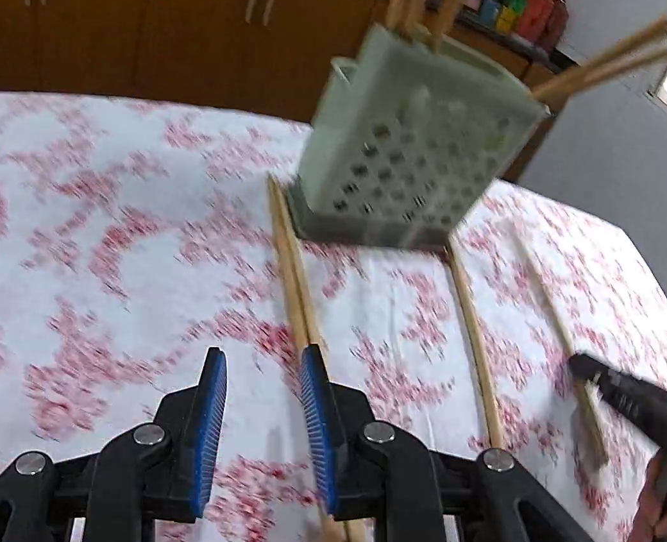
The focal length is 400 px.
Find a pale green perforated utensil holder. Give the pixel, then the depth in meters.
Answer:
[413,163], 0.228 meters

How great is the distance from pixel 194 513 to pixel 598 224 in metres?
0.745

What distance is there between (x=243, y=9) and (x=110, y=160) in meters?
1.117

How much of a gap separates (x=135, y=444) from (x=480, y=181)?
0.253 meters

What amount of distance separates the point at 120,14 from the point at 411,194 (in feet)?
4.034

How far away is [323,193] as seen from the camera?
0.761ft

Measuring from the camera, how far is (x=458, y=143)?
0.724ft

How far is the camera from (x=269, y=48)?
117.5 centimetres

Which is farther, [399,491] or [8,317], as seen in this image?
[8,317]

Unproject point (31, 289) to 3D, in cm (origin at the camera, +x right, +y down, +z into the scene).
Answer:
(-14.7, 1.1, 15.3)

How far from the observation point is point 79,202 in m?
0.199

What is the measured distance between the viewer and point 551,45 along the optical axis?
1.567 m

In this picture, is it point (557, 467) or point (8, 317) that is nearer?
point (8, 317)

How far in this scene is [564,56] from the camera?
5.155 ft

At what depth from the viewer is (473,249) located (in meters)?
0.333

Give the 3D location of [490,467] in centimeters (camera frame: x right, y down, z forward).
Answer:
(3.5, 4.1, 7.1)

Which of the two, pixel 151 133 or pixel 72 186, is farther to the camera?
pixel 151 133

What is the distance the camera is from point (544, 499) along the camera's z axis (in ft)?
0.199
